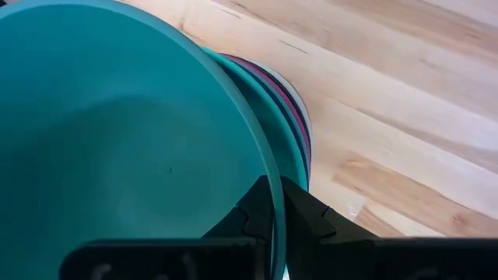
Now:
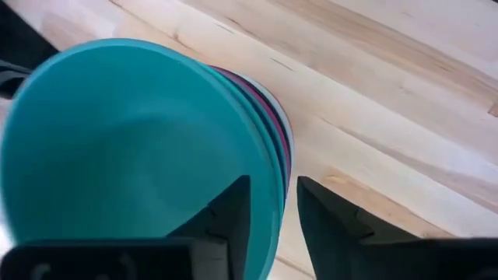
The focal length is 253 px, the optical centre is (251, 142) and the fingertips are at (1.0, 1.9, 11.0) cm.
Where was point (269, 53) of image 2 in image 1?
[279, 36]
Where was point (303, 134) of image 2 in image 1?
[320, 120]
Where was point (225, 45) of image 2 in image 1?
[233, 31]
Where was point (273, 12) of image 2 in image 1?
out of view
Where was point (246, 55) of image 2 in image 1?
[255, 40]
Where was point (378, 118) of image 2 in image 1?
[400, 97]
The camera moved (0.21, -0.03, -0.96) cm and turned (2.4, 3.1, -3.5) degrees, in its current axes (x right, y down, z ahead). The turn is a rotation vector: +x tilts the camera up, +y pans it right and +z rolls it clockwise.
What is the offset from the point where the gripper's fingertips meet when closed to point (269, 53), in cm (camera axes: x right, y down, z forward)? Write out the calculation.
In image 1: (279, 36)
Lens distortion: small
Corrected for the turn = (279, 36) rotated by (-2.4, -3.1, 3.5) degrees = (271, 50)
Disparity in y = 50 - 53 = -3 px, too small to triangulate
Depth by eye ~ 30.2 cm
Right of the camera = (x - centre x) * depth / focal length = (269 - 251) * 30.2 / 253 = 2.1 cm
Down from the camera = (y - centre y) * depth / focal length = (53 - 142) * 30.2 / 253 = -10.6 cm
Offset = (right, down, depth) - fingertips = (2.1, -10.6, 30.2) - (1.0, 1.9, 11.0) = (1.1, -12.5, 19.2) cm
Between the fingers? no
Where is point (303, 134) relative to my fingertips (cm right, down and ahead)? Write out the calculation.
In image 1: (320, 120)
Lens distortion: small
Corrected for the turn = (320, 120) rotated by (-2.4, -3.1, 3.5) degrees = (306, 135)
Disparity in x = 306 - 303 = 3 px, too small to triangulate
Depth by eye ~ 30.8 cm
Right of the camera = (x - centre x) * depth / focal length = (303 - 251) * 30.8 / 253 = 6.3 cm
Down from the camera = (y - centre y) * depth / focal length = (134 - 142) * 30.8 / 253 = -1.0 cm
Offset = (right, down, depth) - fingertips = (6.3, -1.0, 30.8) - (1.0, 1.9, 11.0) = (5.3, -2.9, 19.8) cm
Between the fingers? no
